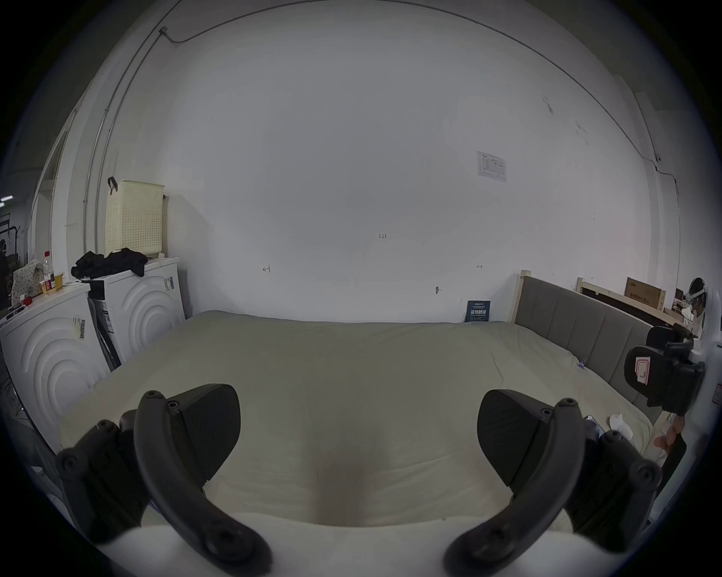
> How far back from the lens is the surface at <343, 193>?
1031 mm
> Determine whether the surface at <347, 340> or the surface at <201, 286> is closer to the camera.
the surface at <347, 340>
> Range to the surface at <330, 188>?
1021 mm
